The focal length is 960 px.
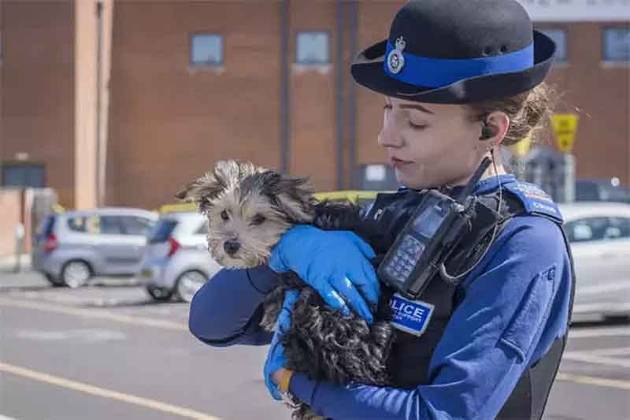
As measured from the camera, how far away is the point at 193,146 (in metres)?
35.0

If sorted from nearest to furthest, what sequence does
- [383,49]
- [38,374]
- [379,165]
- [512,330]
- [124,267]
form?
1. [512,330]
2. [383,49]
3. [38,374]
4. [124,267]
5. [379,165]

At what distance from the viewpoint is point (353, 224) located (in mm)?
2062

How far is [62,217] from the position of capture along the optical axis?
68.4 ft

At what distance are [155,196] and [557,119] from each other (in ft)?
68.8

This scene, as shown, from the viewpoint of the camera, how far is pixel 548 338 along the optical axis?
1.79 m

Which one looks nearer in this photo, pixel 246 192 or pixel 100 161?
pixel 246 192

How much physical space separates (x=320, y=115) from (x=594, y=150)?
10.1 m

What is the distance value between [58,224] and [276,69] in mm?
15675

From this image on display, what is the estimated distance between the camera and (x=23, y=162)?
108ft

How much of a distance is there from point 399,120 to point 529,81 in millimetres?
259

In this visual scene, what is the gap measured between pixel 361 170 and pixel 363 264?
32.4 m

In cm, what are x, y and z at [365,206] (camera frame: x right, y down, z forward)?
(11, -1, 221)

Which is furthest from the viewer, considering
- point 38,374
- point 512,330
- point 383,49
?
point 38,374

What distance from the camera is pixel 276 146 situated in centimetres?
3484

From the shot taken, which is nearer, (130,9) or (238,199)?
(238,199)

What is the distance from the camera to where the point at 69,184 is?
32.7 metres

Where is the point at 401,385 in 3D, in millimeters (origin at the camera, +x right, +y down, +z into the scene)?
(163, 331, 1816)

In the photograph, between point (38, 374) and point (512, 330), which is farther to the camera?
point (38, 374)

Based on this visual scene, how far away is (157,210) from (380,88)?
3283cm

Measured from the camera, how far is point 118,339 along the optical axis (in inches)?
474

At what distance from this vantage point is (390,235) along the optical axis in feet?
6.57

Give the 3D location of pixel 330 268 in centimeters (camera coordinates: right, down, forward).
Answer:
(3, 11, 189)
